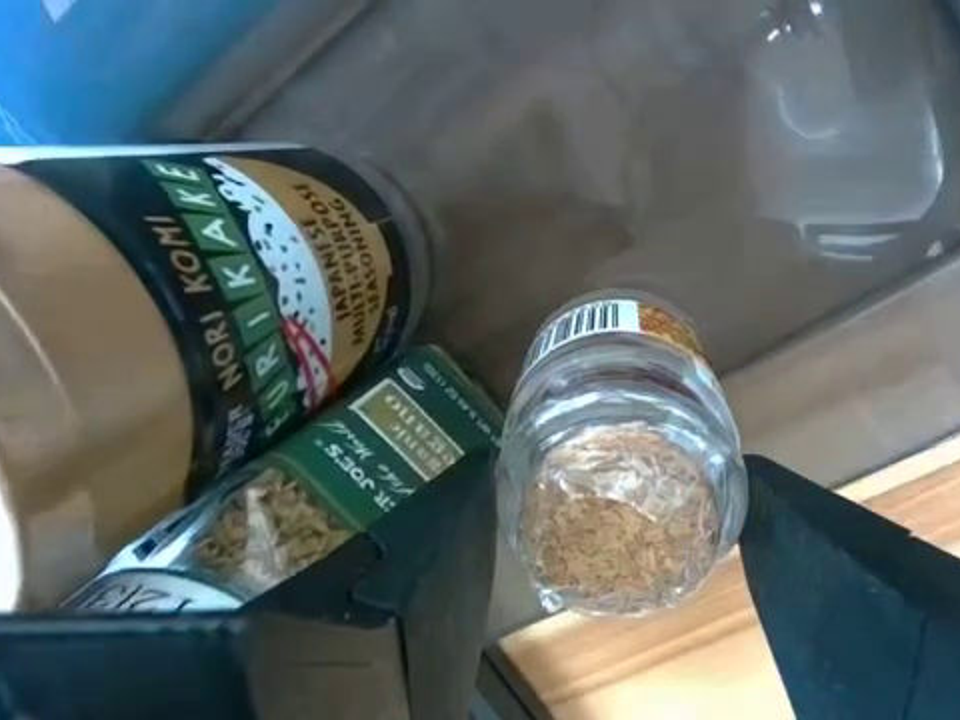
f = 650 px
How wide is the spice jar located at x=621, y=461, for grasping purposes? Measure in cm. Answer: 3.5 centimeters
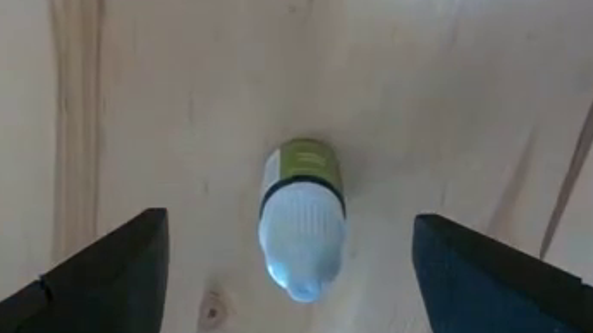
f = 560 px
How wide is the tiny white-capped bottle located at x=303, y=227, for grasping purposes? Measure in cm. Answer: 1.7 centimeters
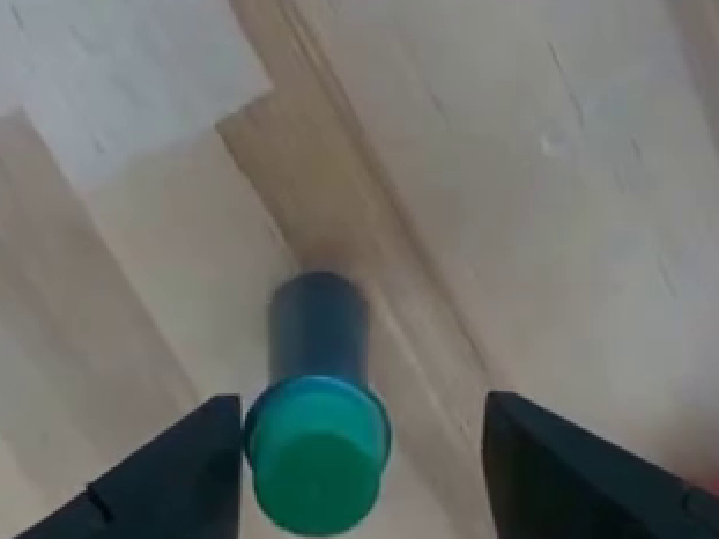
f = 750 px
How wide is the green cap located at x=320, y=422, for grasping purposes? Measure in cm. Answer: 1.7 centimeters
